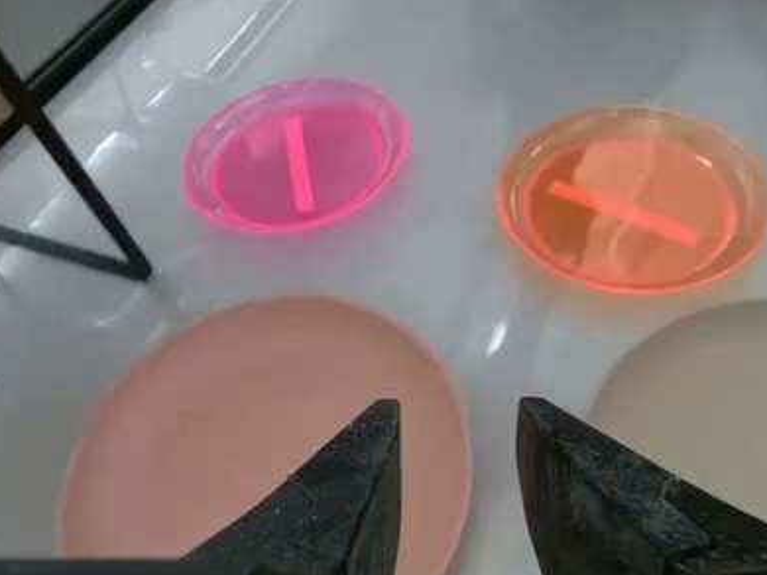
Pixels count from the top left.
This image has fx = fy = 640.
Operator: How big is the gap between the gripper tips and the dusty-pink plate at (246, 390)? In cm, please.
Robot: 24.9
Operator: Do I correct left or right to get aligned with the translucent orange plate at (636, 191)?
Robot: right
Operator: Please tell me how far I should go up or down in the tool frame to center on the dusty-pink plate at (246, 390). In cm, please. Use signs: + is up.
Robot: -9.3
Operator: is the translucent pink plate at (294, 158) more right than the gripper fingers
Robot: no
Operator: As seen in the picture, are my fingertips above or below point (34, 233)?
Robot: below
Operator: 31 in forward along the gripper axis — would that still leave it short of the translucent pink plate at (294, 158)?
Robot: no
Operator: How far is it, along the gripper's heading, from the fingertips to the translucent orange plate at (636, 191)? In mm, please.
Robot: 305
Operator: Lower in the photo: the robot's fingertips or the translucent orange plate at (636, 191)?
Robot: the robot's fingertips
